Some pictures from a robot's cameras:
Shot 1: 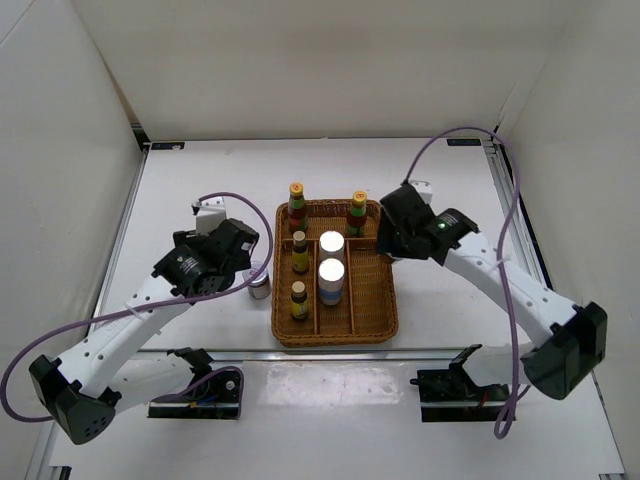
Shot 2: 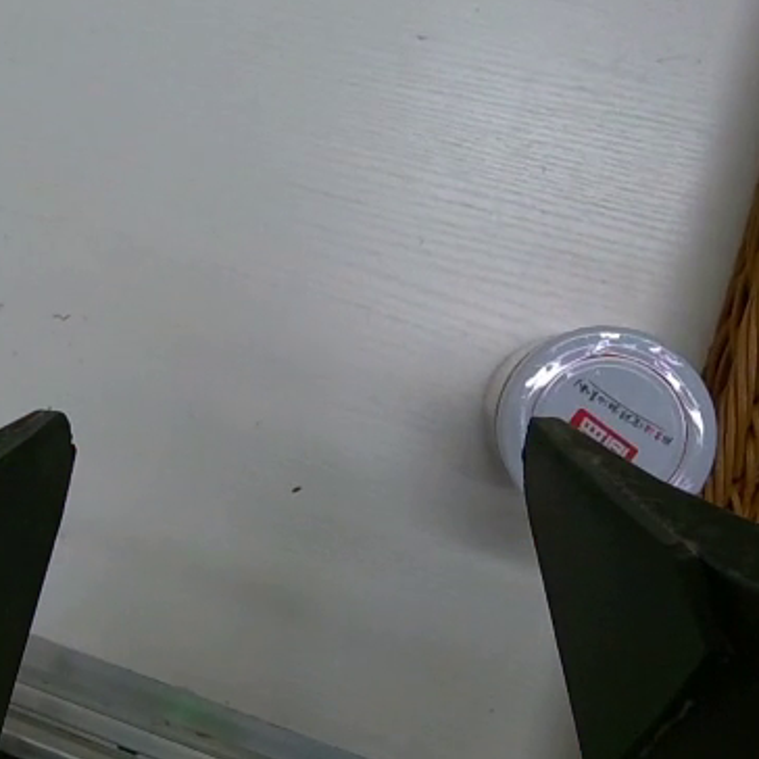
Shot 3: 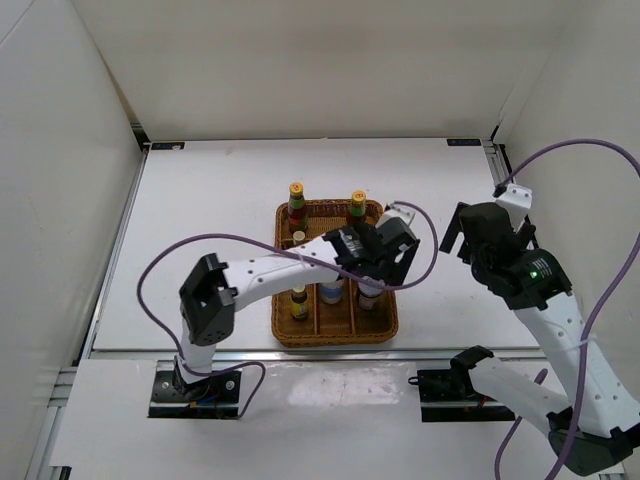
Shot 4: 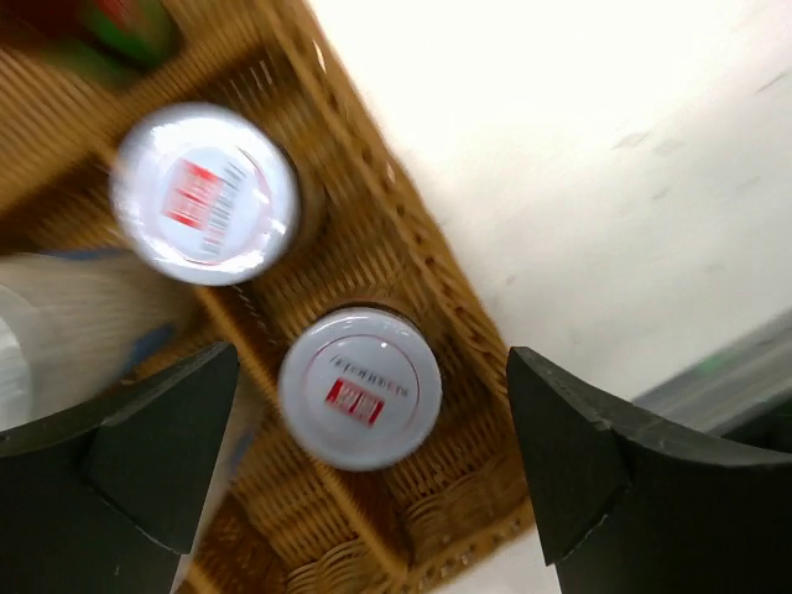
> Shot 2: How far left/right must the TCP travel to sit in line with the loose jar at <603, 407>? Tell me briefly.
86 mm right or so.
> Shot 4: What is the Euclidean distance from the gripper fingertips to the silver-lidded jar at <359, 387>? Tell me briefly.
Something like 34 mm.
